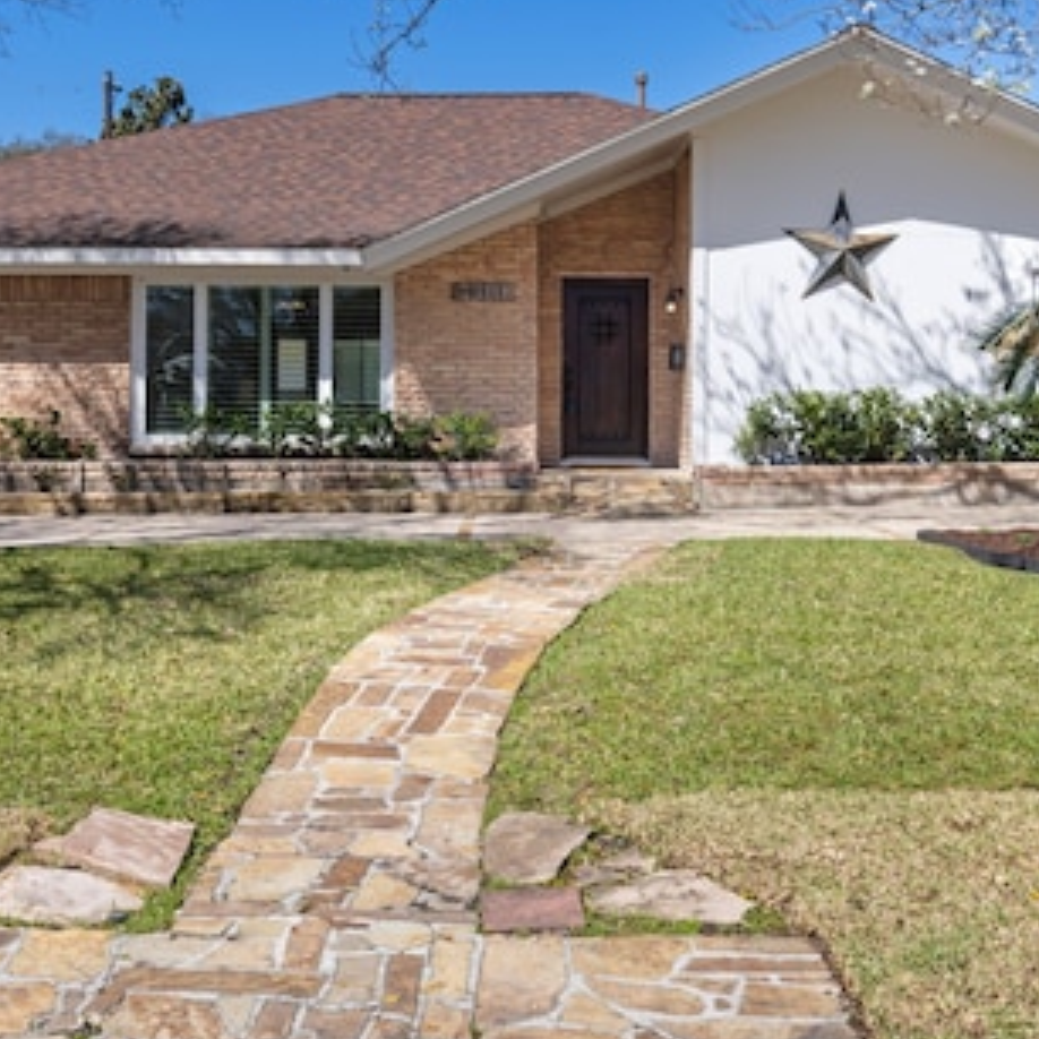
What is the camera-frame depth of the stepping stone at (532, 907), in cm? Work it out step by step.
Edge pixels: (479, 911), (584, 909)
Real size across the view ≈ 29.8 cm
Apparent size = sqrt((584 - 479)^2 + (911 - 909)^2) = 105 px
Focal length ≈ 1250 px
Distance = focal length * real size / apparent size = 1250 * 29.8 / 105 = 354.8 cm
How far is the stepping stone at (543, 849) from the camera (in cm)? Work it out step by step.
Edge pixels: (483, 836), (589, 836)
Real size across the view ≈ 34.1 cm
Apparent size = 589 - 483 = 106 px
Distance = focal length * real size / apparent size = 1250 * 34.1 / 106 = 402.1 cm
